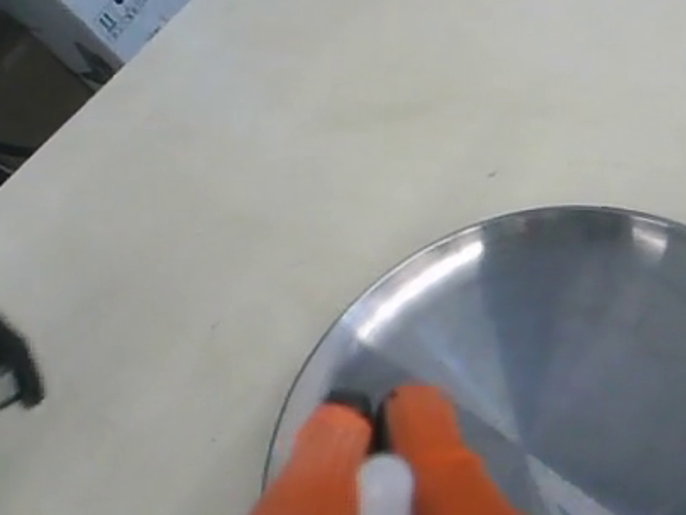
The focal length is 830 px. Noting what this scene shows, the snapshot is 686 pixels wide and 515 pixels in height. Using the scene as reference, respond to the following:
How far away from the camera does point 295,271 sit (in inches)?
20.74

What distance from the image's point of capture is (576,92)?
494 millimetres

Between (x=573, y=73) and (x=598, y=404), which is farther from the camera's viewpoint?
(x=573, y=73)

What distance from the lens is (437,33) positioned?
0.608m

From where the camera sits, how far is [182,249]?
0.608 metres

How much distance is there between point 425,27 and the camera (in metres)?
0.619

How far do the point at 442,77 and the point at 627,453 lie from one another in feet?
1.022

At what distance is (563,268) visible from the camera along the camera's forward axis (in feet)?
1.344

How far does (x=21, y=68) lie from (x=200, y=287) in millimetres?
1642

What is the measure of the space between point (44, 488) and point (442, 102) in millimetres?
349

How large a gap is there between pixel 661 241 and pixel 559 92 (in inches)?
5.84

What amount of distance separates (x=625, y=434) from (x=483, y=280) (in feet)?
0.372

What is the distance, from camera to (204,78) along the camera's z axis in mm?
755

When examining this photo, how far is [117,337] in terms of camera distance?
1.912ft

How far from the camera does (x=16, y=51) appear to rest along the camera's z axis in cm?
199.1

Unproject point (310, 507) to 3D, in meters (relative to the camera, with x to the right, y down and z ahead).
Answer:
(-0.003, 0.025, 0.085)

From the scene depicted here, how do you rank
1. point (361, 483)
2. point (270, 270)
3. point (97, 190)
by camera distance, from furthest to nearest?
1. point (97, 190)
2. point (270, 270)
3. point (361, 483)

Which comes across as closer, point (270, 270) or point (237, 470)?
point (237, 470)

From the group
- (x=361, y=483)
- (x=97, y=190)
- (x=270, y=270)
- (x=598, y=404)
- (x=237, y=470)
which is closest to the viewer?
(x=361, y=483)

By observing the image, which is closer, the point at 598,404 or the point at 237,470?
the point at 598,404

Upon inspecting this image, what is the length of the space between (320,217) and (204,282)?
93 millimetres

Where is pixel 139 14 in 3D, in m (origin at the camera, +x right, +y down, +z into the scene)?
(-0.393, -0.471, 1.629)

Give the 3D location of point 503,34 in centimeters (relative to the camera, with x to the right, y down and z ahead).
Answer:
(11.0, -15.3, 56.5)
